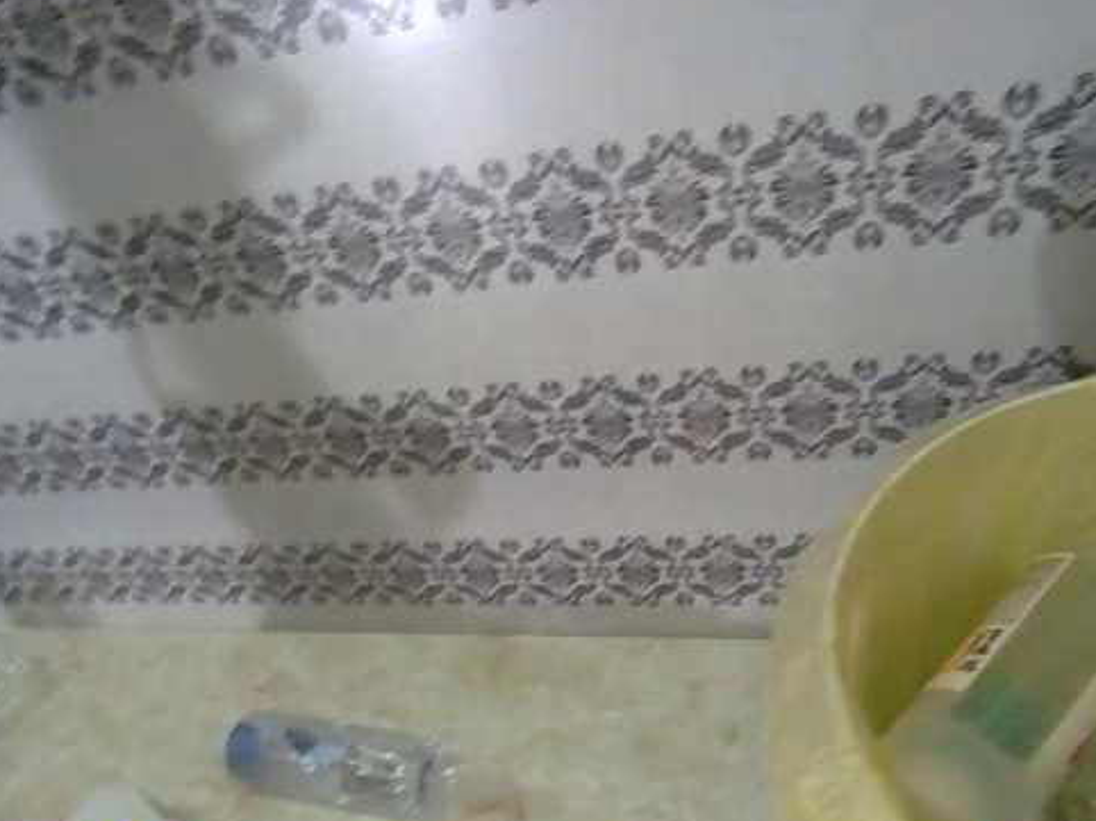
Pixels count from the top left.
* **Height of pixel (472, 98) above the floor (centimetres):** 40
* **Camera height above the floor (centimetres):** 54
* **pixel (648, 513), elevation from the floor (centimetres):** 13
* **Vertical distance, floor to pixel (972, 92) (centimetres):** 37
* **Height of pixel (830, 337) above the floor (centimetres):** 25
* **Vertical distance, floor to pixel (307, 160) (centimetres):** 39
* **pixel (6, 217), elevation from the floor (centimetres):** 38
